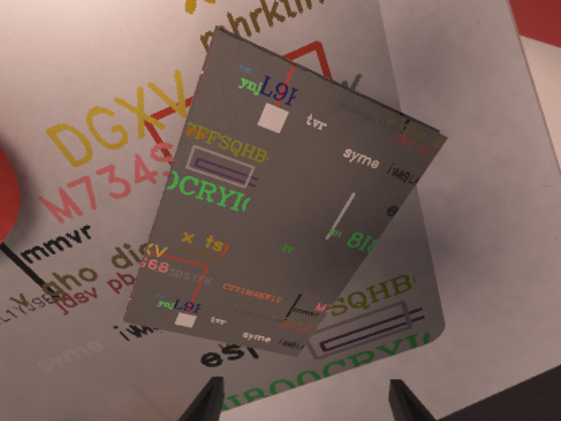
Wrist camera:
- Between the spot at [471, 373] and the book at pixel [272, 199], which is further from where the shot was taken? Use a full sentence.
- Between the book at pixel [272, 199] and the spot at [471, 373], the one lying at greater depth is the spot at [471, 373].
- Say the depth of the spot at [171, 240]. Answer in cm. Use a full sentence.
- Relative to the camera, the spot at [171, 240] sits at a depth of 21.6 centimetres.
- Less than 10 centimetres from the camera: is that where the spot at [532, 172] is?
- no
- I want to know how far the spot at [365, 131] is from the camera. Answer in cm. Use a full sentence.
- Looking through the camera, the spot at [365, 131] is about 19.5 centimetres away.
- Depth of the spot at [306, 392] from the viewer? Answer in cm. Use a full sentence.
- The camera is separated from the spot at [306, 392] by 31.9 centimetres.
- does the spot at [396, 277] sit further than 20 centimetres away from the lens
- yes
